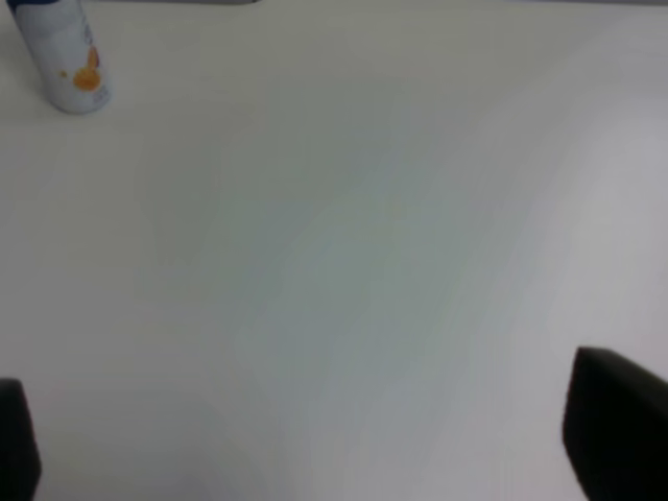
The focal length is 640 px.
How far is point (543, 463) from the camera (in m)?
0.36
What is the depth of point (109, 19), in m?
0.59
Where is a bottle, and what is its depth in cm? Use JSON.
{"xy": [66, 57], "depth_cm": 46.6}
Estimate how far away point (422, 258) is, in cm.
43.9
